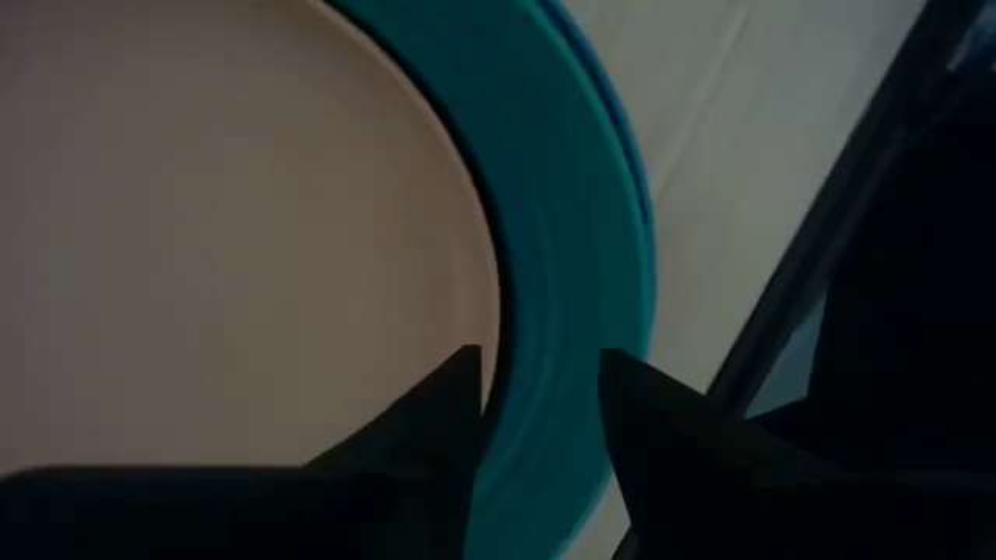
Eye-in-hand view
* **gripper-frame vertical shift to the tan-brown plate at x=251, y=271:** Up 0.2 centimeters.
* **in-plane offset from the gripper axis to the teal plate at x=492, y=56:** Left 1.3 centimeters, then up 6.7 centimeters.
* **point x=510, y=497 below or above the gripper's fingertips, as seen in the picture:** Below.
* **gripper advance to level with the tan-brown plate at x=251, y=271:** 6.3 centimeters.
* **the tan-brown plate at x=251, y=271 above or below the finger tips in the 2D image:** Above.
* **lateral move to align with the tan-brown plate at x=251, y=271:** Left 9.4 centimeters.
